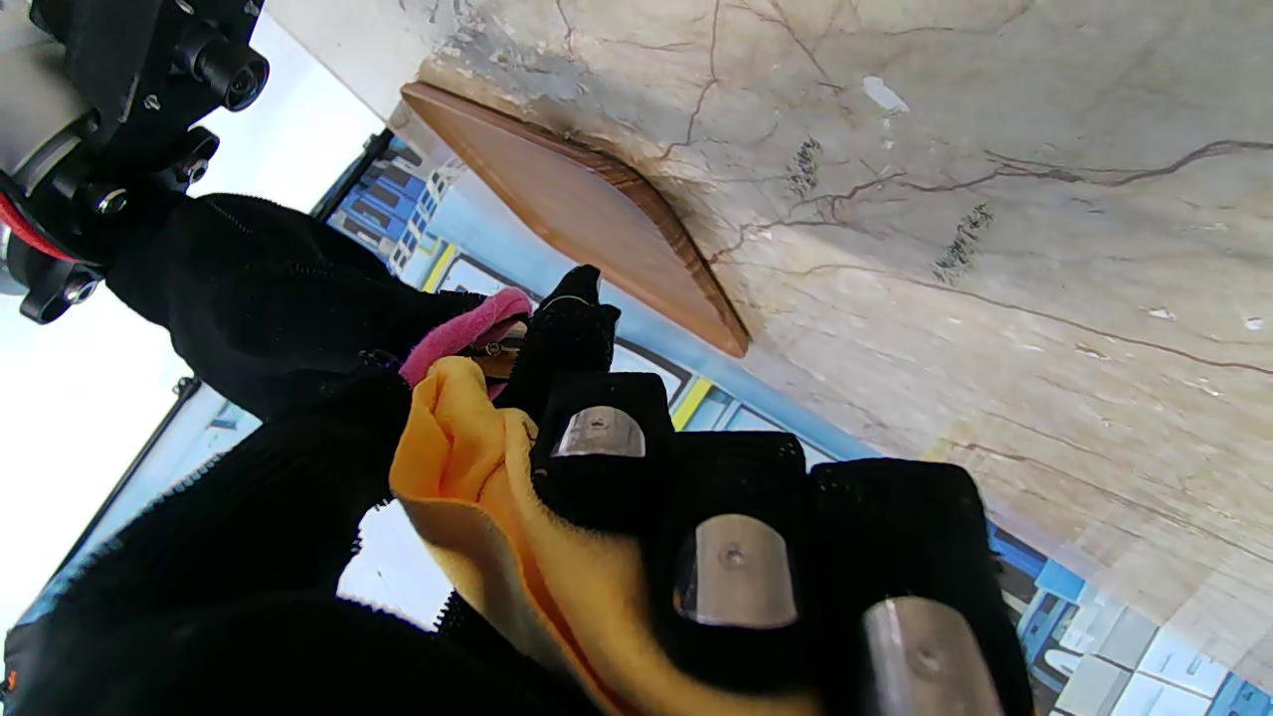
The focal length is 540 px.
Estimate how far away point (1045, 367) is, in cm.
18.5
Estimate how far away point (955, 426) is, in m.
0.290
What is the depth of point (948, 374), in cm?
24.1
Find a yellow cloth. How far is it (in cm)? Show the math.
Pixel: (550, 578)
Edges: (519, 649), (628, 537)
Span in the image = √((628 − 519)² + (649 − 537)²) = 156 px
Physical span ≈ 1.9 cm
Depth = focal length × physical span / span in the image = 540 × 1.9 / 156 = 6.6 cm
